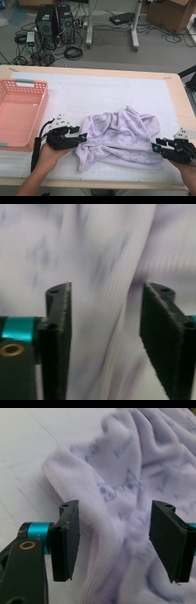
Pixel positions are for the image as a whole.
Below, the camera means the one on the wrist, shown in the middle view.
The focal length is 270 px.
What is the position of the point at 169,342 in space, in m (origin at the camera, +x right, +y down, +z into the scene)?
(0.021, 0.012, 0.081)

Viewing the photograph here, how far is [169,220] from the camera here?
0.17 meters

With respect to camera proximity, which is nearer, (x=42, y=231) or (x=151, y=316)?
(x=151, y=316)

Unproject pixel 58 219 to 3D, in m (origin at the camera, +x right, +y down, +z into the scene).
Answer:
(-0.025, -0.053, 0.169)

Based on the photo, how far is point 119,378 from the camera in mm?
120

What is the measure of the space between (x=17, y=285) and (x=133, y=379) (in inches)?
3.39

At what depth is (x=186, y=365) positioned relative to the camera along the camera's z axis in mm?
76

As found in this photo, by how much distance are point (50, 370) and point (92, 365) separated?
0.06 m

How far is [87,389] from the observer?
133 mm

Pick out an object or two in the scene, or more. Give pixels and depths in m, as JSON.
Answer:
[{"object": "blurred cloth", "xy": [21, 221], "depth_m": 0.174}]

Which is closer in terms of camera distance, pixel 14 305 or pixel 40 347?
pixel 40 347

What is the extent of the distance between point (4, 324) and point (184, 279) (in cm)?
10.7

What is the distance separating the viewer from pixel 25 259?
0.17 m

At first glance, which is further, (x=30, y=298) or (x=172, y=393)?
(x=30, y=298)

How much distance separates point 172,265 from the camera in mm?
152

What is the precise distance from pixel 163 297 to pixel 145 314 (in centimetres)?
1.2

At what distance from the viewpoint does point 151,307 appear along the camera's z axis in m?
0.09

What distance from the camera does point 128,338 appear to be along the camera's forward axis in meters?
0.14
